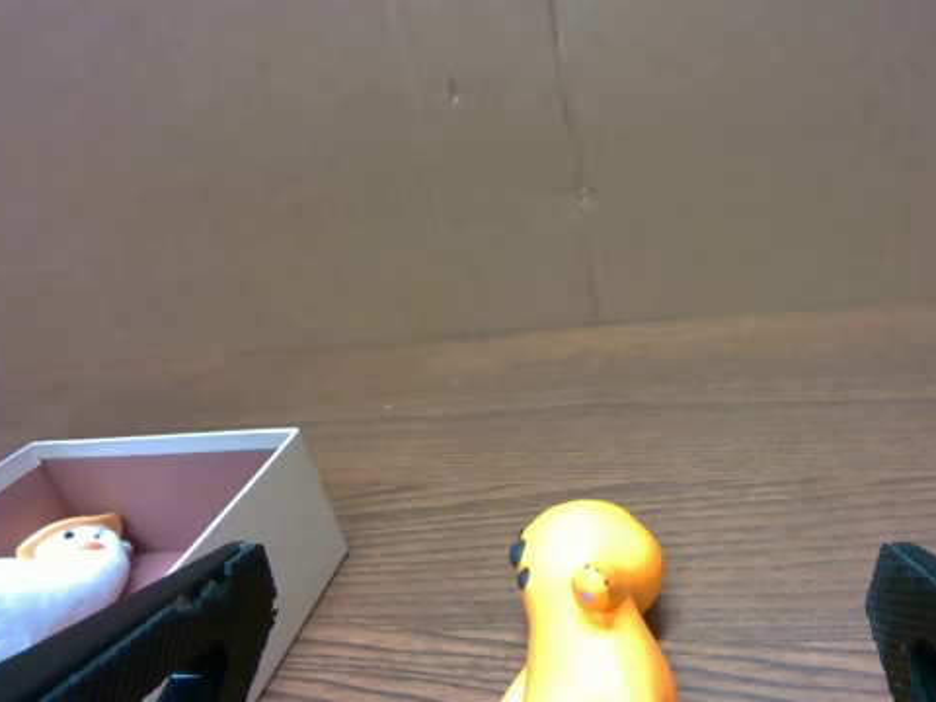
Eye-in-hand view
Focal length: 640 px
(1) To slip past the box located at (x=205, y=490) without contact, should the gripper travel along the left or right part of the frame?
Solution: right
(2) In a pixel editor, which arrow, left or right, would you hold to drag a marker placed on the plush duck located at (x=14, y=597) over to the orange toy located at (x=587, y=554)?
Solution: right
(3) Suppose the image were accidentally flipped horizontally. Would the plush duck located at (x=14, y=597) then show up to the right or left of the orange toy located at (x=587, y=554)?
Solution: right
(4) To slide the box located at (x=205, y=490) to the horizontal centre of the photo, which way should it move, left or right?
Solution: right
